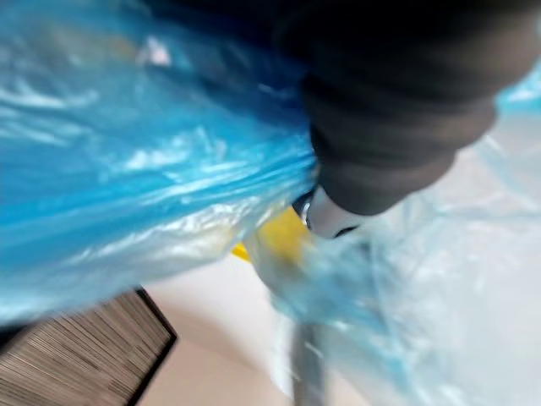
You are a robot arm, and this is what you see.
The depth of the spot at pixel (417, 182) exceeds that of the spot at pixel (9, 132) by 2.5 centimetres.
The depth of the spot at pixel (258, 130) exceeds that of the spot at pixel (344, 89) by 2.4 centimetres.
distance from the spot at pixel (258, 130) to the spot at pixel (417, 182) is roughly 5.8 centimetres
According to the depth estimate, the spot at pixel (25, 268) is 7.7 centimetres from the camera.
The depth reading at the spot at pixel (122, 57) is 7.1 centimetres.
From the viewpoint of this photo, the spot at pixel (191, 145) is 8.2 centimetres away.
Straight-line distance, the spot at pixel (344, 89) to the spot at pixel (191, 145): 4.9 centimetres.
